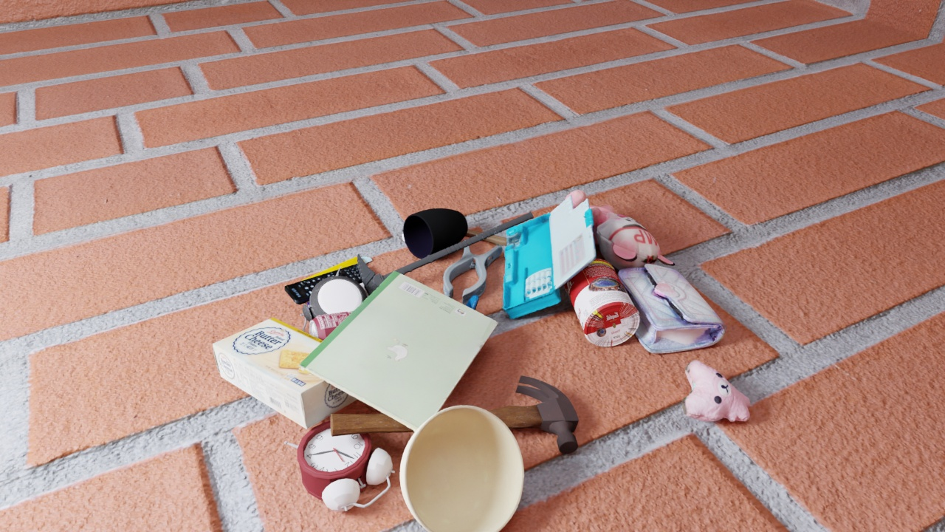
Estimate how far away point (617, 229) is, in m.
1.163
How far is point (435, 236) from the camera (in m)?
1.196
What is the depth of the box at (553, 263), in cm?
113.8
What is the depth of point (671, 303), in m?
1.042
